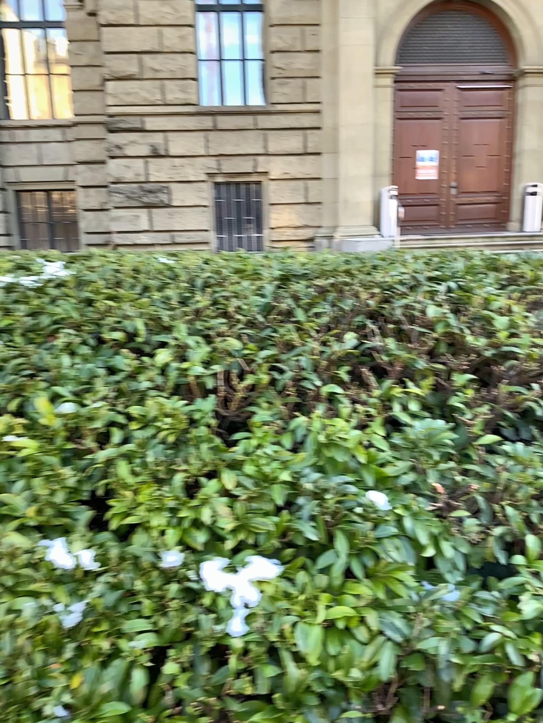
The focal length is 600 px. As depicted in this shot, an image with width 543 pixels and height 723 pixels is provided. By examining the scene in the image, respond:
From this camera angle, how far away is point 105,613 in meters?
1.28

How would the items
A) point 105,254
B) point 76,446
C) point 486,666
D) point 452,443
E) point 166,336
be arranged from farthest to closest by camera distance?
1. point 105,254
2. point 166,336
3. point 452,443
4. point 76,446
5. point 486,666

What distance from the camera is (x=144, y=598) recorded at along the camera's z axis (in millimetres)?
1314

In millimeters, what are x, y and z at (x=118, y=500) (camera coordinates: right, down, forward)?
(-375, 362, 1481)

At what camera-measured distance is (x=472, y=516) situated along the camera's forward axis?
58.0 inches

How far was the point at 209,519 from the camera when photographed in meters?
1.46

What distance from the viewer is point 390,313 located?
7.48 feet

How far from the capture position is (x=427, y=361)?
7.69 ft

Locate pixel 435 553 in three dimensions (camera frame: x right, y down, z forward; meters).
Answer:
(0.39, 0.47, 1.40)

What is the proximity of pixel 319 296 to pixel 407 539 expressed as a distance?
1103mm

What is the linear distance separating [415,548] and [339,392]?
1.80 feet

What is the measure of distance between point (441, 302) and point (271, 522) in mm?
1255

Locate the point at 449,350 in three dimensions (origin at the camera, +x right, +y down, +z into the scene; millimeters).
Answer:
(697, -13, 2328)

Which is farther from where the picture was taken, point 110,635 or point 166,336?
point 166,336

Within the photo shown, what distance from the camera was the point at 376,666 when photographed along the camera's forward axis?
124 centimetres

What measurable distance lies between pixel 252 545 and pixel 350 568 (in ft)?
0.79

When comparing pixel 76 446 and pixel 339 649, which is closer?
pixel 339 649

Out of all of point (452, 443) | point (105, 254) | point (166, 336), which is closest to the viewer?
point (452, 443)

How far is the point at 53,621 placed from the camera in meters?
1.27

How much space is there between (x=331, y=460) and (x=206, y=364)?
0.56 metres

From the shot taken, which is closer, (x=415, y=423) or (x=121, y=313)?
(x=415, y=423)

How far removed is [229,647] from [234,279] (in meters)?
1.40

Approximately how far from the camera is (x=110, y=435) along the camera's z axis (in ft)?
5.34
